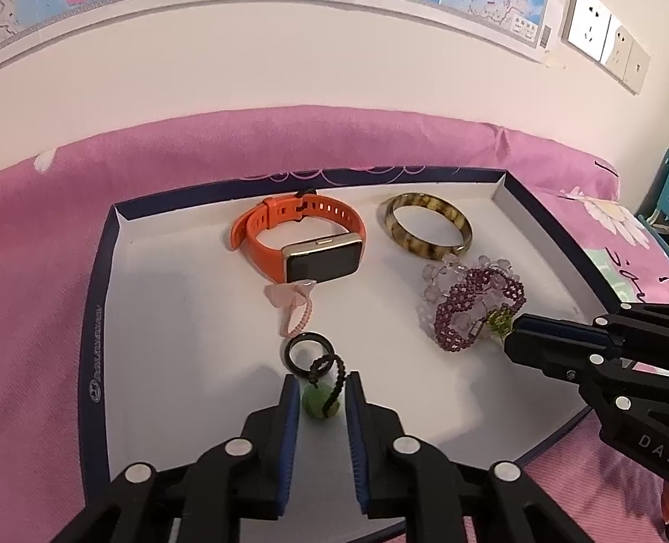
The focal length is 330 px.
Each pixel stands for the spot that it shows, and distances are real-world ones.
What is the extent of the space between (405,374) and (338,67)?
0.783ft

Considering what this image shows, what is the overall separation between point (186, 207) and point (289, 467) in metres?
0.158

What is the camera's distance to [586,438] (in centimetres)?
12.8

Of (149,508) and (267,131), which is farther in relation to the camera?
(267,131)

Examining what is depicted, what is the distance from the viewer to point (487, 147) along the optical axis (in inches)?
12.20

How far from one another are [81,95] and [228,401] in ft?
0.829

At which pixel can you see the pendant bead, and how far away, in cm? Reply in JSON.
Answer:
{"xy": [320, 404], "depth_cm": 12.5}

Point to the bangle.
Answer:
[426, 225]

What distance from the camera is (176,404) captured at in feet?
0.390

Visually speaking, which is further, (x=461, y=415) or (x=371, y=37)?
(x=371, y=37)

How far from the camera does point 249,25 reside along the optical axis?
0.627 feet

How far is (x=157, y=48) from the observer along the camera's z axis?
0.583 feet

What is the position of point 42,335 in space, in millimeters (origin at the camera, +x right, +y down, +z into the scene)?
(-161, 31, 127)

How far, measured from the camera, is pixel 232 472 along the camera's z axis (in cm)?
6.6

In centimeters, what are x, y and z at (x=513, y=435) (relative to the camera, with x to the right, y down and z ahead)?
(8.7, 7.7, 12.8)

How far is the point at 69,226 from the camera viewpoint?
0.648ft

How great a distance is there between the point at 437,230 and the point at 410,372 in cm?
11.2

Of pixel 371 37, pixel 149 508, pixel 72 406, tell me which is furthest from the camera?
pixel 371 37

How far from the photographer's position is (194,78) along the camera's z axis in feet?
0.680

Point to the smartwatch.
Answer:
(301, 240)
